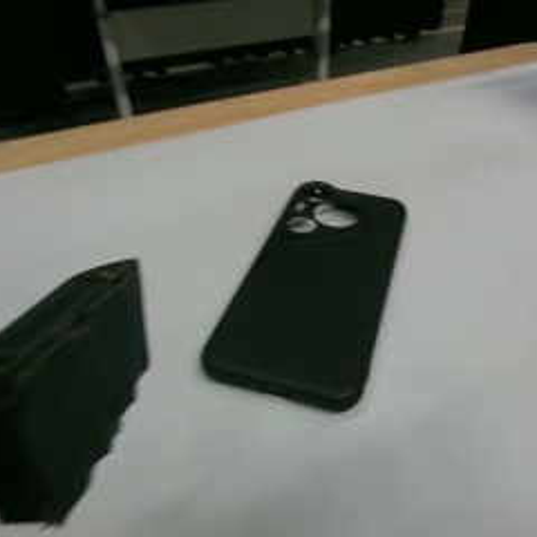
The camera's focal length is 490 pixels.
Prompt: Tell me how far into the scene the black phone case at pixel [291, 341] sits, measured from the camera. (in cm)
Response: 23.2 cm

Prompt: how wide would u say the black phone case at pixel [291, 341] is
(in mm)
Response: 75 mm

